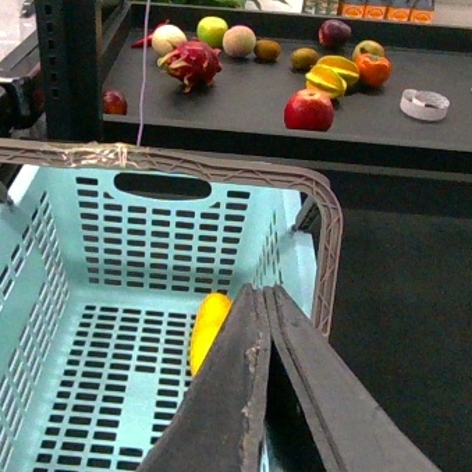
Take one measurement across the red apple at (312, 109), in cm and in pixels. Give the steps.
True span ≈ 9.4 cm
Edges: (284, 109), (333, 109)
Span in the image = 333 - 284 = 49 px
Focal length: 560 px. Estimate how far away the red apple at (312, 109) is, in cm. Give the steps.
Distance from the camera = focal length × true span / span in the image = 560 × 9.4 / 49 = 107.4 cm
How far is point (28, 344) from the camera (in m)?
0.545
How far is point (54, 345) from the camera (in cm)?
61.2
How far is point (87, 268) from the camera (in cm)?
68.0
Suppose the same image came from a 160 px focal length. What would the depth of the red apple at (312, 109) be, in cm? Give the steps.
Distance from the camera = focal length × true span / span in the image = 160 × 9.4 / 49 = 30.7 cm
